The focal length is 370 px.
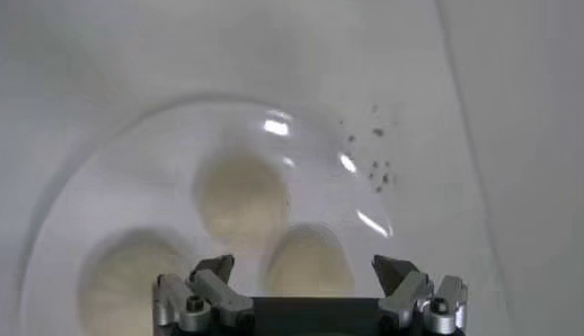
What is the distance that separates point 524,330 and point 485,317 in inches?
1.99

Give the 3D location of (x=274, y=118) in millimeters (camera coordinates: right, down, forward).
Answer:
(-17, -47, 356)

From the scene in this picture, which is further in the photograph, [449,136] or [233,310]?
[449,136]

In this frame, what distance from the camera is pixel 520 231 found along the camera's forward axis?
1.432 ft

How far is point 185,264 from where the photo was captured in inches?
12.00

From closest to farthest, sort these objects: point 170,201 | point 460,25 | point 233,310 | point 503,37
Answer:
point 233,310 → point 170,201 → point 503,37 → point 460,25

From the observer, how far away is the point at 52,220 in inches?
10.20

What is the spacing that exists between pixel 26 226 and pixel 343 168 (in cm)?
27.4

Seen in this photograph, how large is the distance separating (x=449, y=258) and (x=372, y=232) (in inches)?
4.67

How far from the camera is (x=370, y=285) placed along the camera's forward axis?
14.64 inches

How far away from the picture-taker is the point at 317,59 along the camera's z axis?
426 millimetres

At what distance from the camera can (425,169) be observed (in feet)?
1.473

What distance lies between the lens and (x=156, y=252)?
296 mm

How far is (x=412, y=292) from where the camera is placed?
0.543 ft

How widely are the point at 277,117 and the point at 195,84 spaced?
0.086 metres

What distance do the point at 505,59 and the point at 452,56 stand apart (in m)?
0.081

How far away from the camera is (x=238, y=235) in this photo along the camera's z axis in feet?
1.084

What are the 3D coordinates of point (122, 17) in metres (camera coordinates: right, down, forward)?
(-0.158, -0.140, 0.343)

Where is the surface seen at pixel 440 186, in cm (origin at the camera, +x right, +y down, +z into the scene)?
(18.1, 2.3, 45.2)

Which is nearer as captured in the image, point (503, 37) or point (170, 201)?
point (170, 201)

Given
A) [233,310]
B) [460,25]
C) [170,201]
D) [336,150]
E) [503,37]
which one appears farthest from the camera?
[460,25]

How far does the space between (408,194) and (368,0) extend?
25.9 centimetres

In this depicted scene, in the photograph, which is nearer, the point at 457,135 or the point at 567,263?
the point at 567,263
